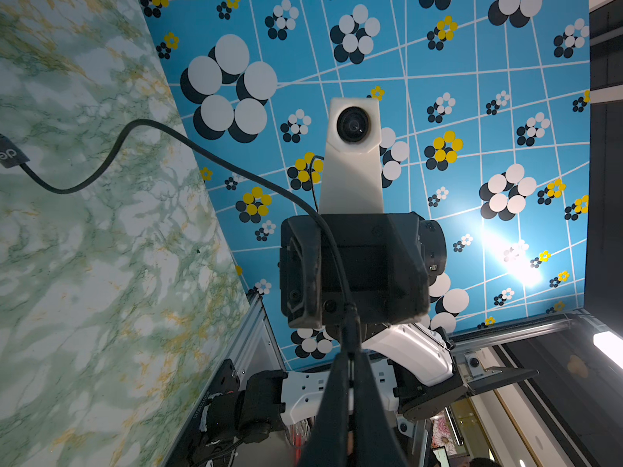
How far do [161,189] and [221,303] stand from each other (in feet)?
0.849

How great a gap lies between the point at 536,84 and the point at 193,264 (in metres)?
0.862

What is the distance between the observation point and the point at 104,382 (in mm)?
365

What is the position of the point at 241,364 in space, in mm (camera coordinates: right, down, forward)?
(-153, 275, 633)

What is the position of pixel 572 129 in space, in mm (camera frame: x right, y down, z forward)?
(650, -241, 557)

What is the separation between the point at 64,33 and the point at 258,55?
1.086ft

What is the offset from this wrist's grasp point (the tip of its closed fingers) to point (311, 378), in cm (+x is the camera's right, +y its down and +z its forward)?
(-0.9, 19.4, 38.4)

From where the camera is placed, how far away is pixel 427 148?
0.624 m

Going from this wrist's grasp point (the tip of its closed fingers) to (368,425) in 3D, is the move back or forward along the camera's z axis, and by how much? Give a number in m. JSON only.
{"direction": "back", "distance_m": 0.033}

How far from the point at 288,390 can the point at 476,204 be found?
1.986 ft

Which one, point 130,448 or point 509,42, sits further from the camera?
point 509,42

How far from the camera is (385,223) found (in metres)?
0.169

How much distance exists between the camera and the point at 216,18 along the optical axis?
0.600 meters

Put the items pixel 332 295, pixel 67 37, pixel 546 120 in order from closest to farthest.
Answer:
pixel 332 295 → pixel 67 37 → pixel 546 120

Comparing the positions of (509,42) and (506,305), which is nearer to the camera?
(509,42)

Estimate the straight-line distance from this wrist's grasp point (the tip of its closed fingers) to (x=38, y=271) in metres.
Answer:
0.376

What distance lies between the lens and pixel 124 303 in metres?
0.408

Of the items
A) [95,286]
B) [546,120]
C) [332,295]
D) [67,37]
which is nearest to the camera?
[332,295]

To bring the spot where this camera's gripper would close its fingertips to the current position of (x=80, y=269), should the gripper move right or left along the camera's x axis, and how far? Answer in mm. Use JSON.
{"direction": "left", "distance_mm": 291}

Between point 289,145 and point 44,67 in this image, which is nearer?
point 44,67

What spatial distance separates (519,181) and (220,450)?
84.2cm

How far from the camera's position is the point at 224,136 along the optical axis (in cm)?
67.6

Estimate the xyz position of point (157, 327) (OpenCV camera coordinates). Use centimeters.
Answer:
(-23.6, 13.6, 45.3)

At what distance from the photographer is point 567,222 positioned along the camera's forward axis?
624mm

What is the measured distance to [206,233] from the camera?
62.5 cm

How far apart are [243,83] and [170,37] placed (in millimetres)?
182

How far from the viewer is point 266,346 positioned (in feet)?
2.526
